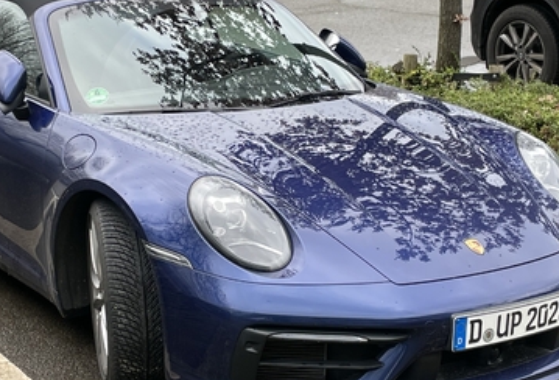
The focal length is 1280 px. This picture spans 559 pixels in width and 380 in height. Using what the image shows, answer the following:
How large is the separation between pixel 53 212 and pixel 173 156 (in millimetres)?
559

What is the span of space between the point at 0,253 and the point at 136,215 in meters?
1.20

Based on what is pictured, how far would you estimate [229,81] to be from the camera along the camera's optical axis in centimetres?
516

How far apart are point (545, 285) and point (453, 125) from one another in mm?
1148

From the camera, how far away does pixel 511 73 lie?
931 cm

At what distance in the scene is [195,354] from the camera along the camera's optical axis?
408 cm

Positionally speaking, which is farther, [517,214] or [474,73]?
[474,73]

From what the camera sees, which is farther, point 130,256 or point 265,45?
point 265,45

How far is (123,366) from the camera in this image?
14.2 ft

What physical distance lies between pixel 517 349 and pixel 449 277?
1.34 feet

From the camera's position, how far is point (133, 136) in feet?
15.2

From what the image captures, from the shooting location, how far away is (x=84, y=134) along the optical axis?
4.71 metres

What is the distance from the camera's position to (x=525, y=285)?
13.6 ft

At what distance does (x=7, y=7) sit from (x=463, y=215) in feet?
7.82

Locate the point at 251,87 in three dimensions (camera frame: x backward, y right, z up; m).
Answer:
(-5.17, -0.11, 0.41)

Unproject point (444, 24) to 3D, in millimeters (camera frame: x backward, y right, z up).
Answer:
(-8554, 1104, 1109)

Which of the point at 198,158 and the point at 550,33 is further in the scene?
the point at 550,33

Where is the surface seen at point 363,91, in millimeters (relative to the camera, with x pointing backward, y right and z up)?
(-5511, 362, 426)

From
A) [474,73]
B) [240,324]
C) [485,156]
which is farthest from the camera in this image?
[474,73]

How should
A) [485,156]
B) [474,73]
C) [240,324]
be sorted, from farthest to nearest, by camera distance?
1. [474,73]
2. [485,156]
3. [240,324]

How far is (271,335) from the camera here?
394 centimetres

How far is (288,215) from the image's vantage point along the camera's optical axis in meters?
4.19

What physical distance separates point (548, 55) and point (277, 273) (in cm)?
540
